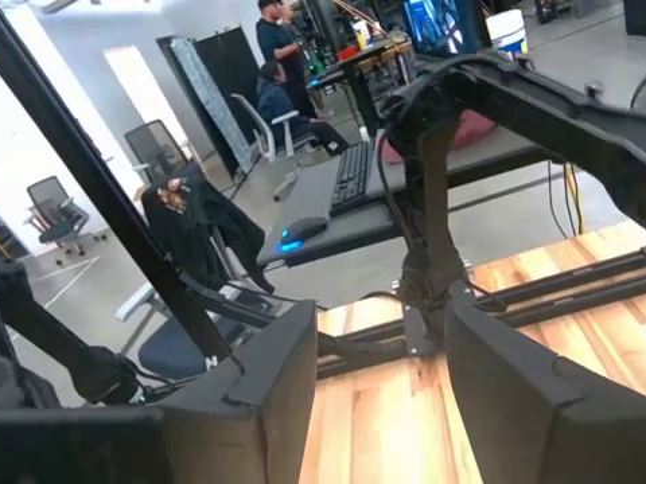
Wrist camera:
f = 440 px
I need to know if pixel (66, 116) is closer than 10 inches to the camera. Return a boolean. false
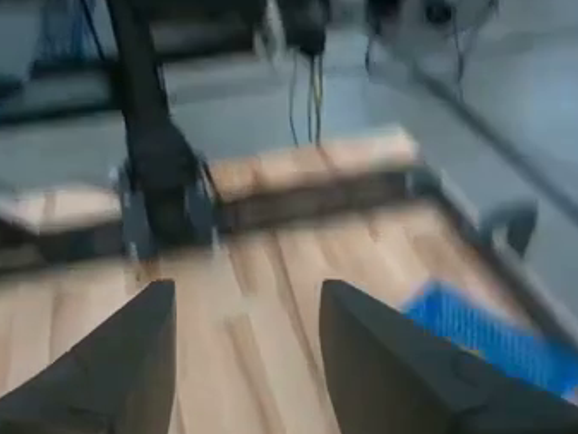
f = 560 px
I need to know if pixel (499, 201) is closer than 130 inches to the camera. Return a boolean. true
